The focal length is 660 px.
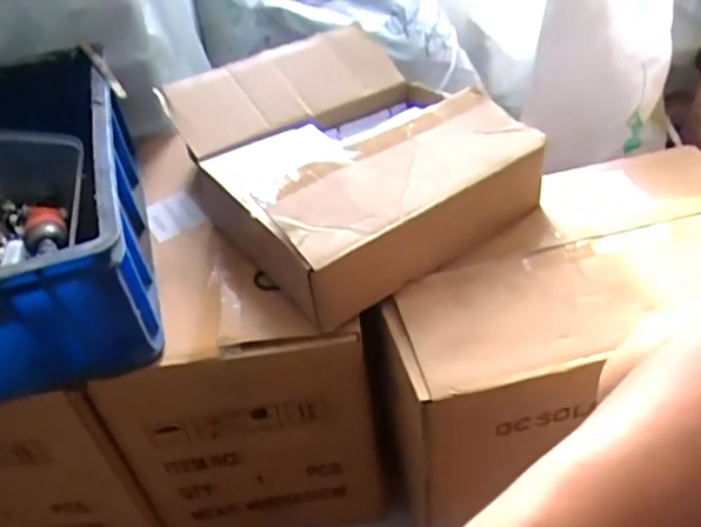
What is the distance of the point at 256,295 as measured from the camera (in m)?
0.661

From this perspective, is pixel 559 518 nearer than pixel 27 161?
Yes

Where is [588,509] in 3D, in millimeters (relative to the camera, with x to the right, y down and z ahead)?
(98, 101, 269)

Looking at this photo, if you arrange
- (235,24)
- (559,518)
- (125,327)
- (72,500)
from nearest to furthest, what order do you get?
(559,518), (125,327), (72,500), (235,24)

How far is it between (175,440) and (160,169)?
15.26 inches

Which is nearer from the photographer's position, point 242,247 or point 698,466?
point 698,466

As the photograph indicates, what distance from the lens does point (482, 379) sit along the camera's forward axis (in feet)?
1.832

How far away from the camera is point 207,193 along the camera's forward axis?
695 mm

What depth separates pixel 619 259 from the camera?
0.642 m

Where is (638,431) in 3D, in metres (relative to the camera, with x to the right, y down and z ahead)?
(0.124, 0.072, 0.282)

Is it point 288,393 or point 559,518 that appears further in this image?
point 288,393

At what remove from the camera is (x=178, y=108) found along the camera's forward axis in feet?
2.324

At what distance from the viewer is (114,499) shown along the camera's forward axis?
727 millimetres

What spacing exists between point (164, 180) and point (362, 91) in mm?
300

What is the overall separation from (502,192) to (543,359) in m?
0.178

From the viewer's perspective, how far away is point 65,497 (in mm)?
710

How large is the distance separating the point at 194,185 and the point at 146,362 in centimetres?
21.3

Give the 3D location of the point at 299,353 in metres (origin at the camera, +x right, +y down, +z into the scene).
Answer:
(-0.047, 0.083, 0.605)

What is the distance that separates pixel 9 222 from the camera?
2.354ft

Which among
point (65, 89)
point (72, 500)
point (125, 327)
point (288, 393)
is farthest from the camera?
point (65, 89)

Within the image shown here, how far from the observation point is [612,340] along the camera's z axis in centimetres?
57.1

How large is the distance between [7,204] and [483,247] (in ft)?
1.710

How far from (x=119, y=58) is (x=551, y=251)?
1.917 feet
